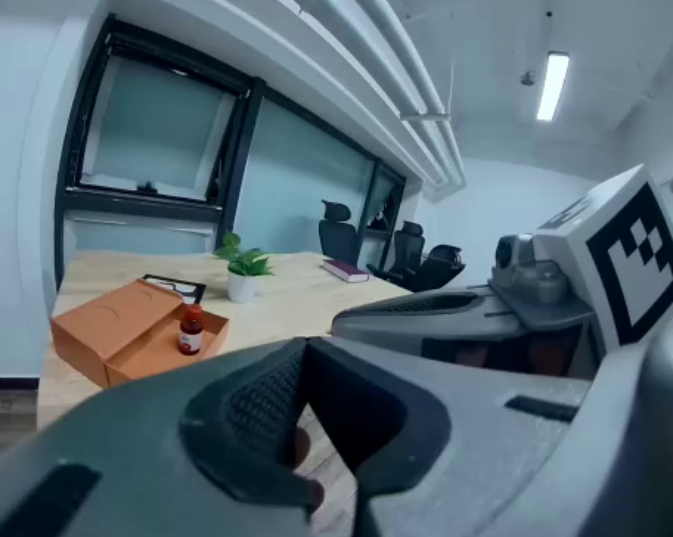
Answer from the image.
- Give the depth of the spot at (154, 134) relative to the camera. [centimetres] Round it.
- 86 cm
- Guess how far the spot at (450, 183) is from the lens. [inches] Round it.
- 144 in
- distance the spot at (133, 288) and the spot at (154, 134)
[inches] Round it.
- 43 in
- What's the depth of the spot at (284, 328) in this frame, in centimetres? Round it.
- 61 cm
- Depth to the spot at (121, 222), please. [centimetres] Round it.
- 83 cm
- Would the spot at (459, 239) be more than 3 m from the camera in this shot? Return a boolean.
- true
